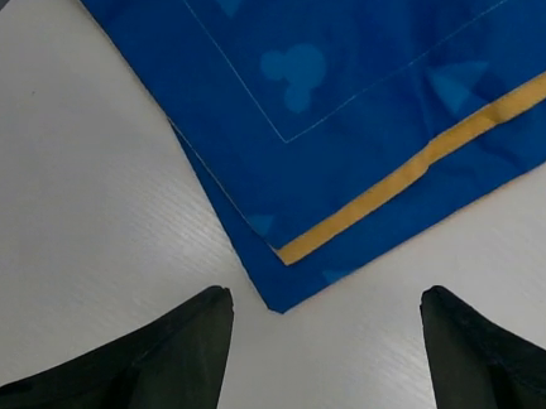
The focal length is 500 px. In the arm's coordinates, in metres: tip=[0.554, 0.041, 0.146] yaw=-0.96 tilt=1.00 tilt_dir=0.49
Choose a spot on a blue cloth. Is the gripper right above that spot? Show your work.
Blue cloth: pixel (305, 58)
Where the gripper would land: (295, 294)
Error right in the image ≈ 0.005 m
Error up in the image ≈ 0.129 m
Image right, in the arm's axes = (cos(yaw), sin(yaw)) = (cos(-0.96), sin(-0.96)) = (0.574, -0.819)
Image up, in the arm's axes = (-sin(yaw), cos(yaw)) = (0.819, 0.574)
Move = error right × image right + error up × image up = 0.005 × (0.574, -0.819) + 0.129 × (0.819, 0.574) = (0.109, 0.070) m
New position = tip + move = (0.554, 0.041) + (0.109, 0.070) = (0.663, 0.111) m
Length of the move = √(0.109² + 0.070²) = 0.130 m
Lined up (within 0.02 m)? 0.130 ≥ 0.02, so no
